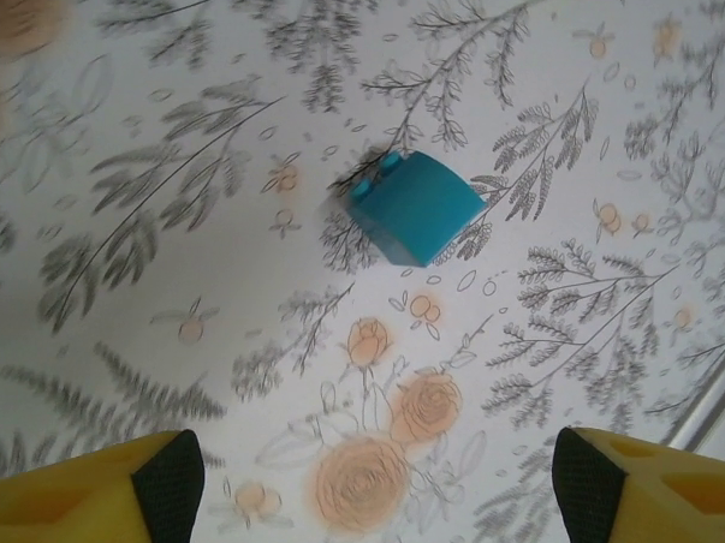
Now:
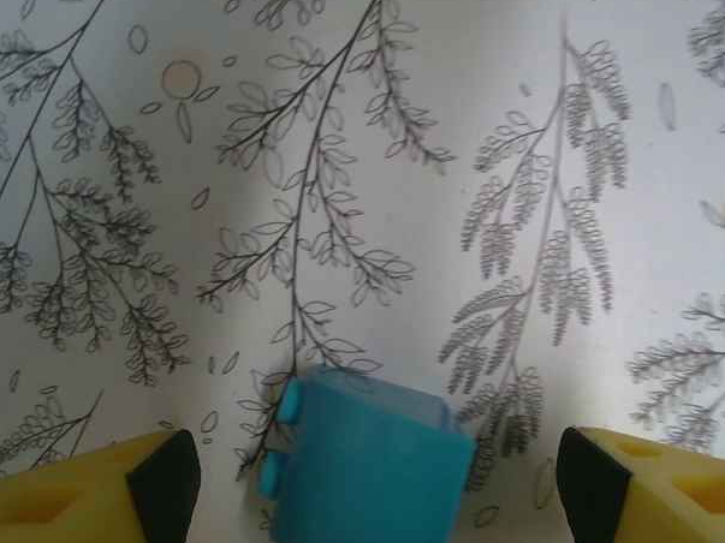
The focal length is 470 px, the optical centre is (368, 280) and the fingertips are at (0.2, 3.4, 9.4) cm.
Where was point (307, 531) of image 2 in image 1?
[390, 209]
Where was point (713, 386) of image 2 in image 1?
[556, 281]
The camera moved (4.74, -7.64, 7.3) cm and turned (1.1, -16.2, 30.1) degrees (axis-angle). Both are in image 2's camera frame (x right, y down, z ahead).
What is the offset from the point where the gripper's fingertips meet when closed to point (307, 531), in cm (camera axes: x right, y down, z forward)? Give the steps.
In image 1: (390, 209)
Lens distortion: small
Without the rotation = (390, 209) rotated by (-1.1, 16.2, -30.1) degrees = (483, 178)
Disparity in y = 178 − 531 = -353 px
Pixels from centre = 178 − 280 = -102 px
Depth = (focal length × move down − pixels from centre × move ahead) ÷ disparity = (470 × (-7.64) − (-102) × 7.3) ÷ (-353) = (-3590.8 − (-744.6)) ÷ (-353) = -2846.2 ÷ (-353) = 8.1 cm
Right of the camera = (x − centre x) × depth ÷ focal length = (307 − 368) × 8.1 ÷ 470 = -1.1 cm
Down from the camera = (y − centre y) × depth ÷ focal length = (531 − 280) × 8.1 ÷ 470 = 4.3 cm
From the fingertips = (right, down, depth) − fingertips = (-1.1, 4.3, 8.1) − (0.2, 3.4, 9.4) = (-1.3, 0.9, -1.3) cm
Between the fingers? yes
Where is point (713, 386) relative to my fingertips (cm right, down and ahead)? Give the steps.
In image 1: (556, 281)
Lens distortion: small
Without the rotation = (556, 281) rotated by (-1.1, 16.2, -30.1) degrees = (699, 142)
Disparity in y = 142 − 386 = -244 px
Pixels from centre = 142 − 280 = -138 px
Depth = (focal length × move down − pixels from centre × move ahead) ÷ disparity = (470 × (-7.64) − (-138) × 7.3) ÷ (-244) = (-3590.8 − (-1007.4)) ÷ (-244) = -2583.4 ÷ (-244) = 10.6 cm
Right of the camera = (x − centre x) × depth ÷ focal length = (713 − 368) × 10.6 ÷ 470 = 7.8 cm
Down from the camera = (y − centre y) × depth ÷ focal length = (386 − 280) × 10.6 ÷ 470 = 2.4 cm
From the fingertips = (right, down, depth) − fingertips = (7.8, 2.4, 10.6) − (0.2, 3.4, 9.4) = (7.6, -1.0, 1.2) cm
Between the fingers? no
